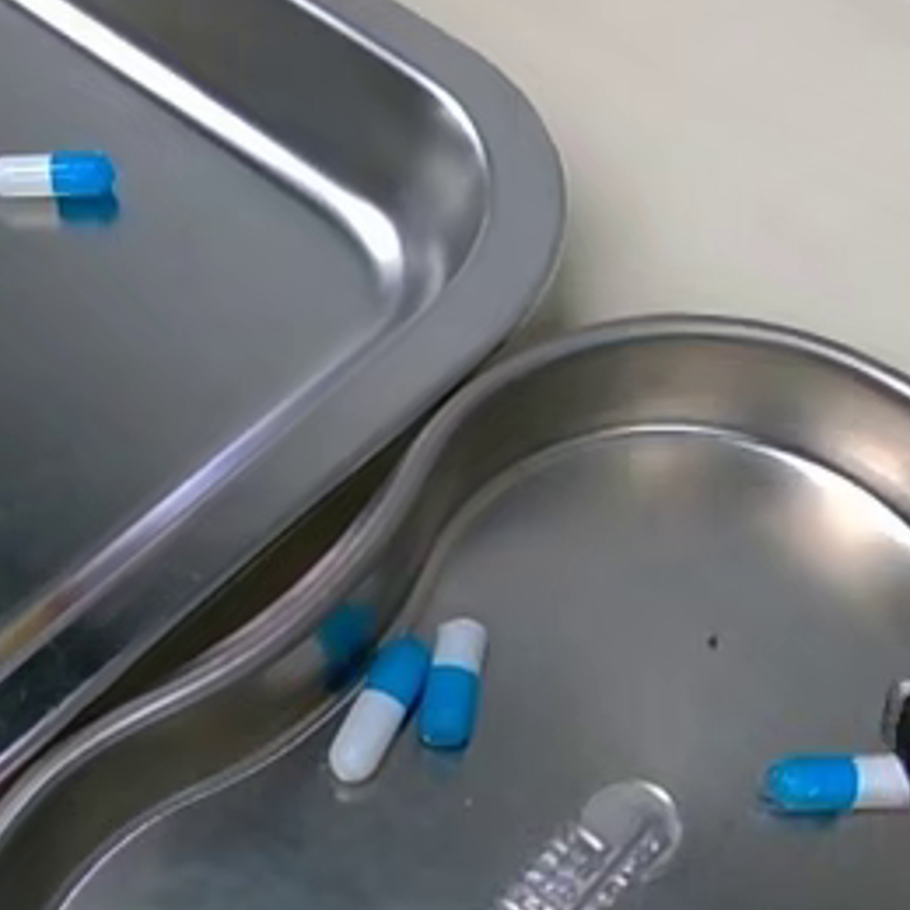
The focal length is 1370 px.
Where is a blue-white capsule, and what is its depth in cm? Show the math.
Location: (400, 673)
Endpoints: (344, 782), (415, 641)
Span in pixels = sqrt((415 - 344)^2 + (782 - 641)^2) = 158 px
Actual span ≈ 2.3 cm
Distance = focal length * actual span / span in pixels = 1370 * 2.3 / 158 = 19.9 cm
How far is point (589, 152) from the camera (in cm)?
24.5
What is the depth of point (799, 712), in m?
0.194
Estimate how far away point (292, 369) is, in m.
0.227
